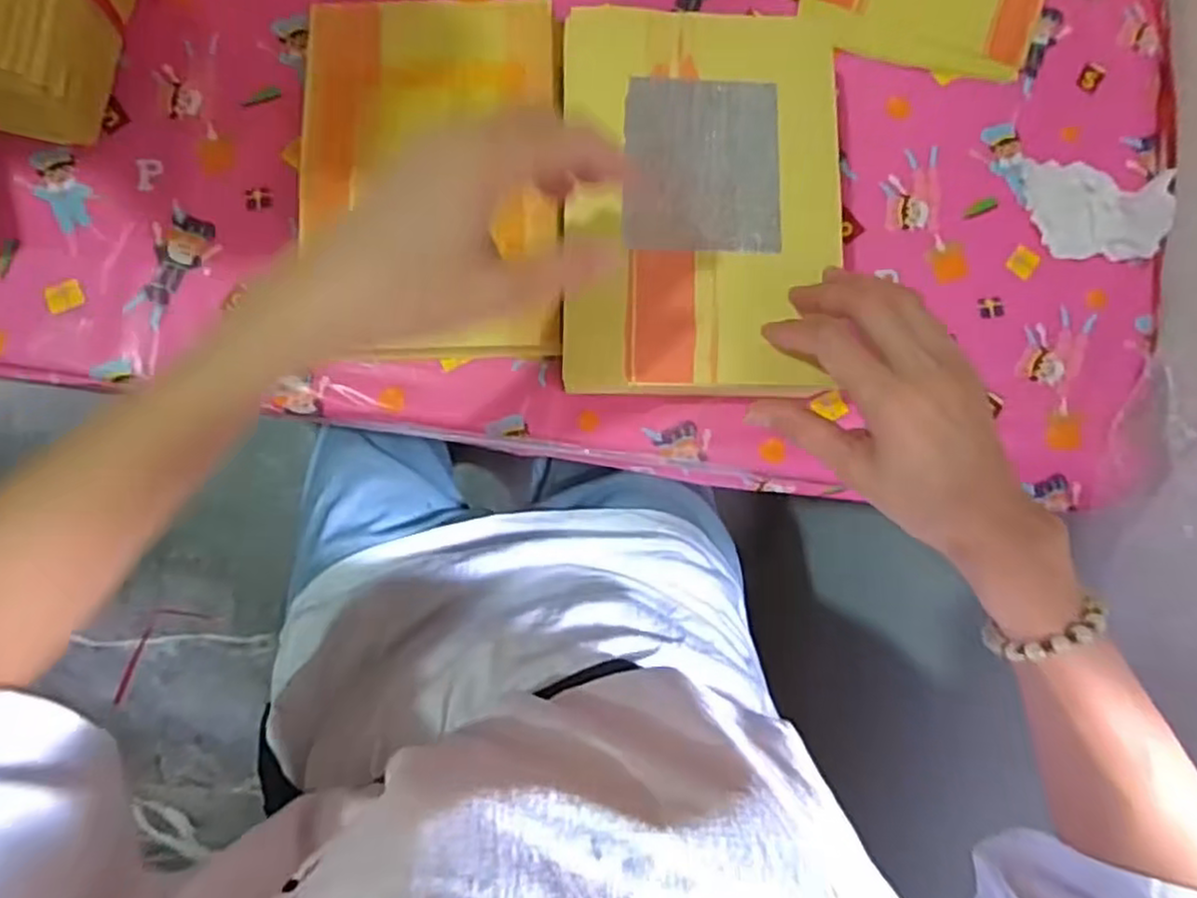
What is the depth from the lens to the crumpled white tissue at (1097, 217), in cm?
47.6
